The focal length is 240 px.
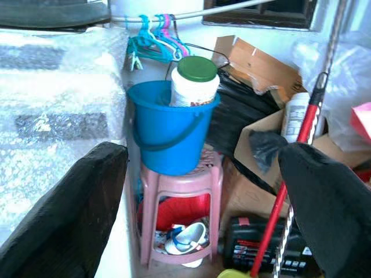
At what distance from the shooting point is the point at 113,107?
405 millimetres

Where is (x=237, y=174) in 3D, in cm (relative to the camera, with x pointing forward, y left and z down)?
(91.9, -20.0, 14.7)

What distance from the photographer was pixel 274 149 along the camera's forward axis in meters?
0.72

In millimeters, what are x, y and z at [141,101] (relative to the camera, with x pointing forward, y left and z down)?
(654, 123, -96)

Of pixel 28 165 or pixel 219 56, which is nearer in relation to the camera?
pixel 28 165

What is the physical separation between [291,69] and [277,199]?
1.622 feet

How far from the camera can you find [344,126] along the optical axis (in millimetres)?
653

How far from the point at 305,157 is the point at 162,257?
96.7 cm

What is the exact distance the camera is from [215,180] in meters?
0.81

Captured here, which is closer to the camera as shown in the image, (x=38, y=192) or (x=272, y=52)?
(x=38, y=192)

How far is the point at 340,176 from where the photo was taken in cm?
7.0

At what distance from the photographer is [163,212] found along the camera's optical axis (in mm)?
885

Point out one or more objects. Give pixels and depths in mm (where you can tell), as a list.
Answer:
- blue bucket (165, 124)
- shoe (185, 237): 901 mm
- green lid (197, 68): 631 mm

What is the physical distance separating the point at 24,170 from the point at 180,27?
70.2cm

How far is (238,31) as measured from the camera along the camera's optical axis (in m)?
0.94

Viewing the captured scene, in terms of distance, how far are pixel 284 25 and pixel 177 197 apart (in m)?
0.81

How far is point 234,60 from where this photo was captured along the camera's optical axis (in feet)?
2.83

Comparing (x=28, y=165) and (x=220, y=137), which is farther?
(x=220, y=137)
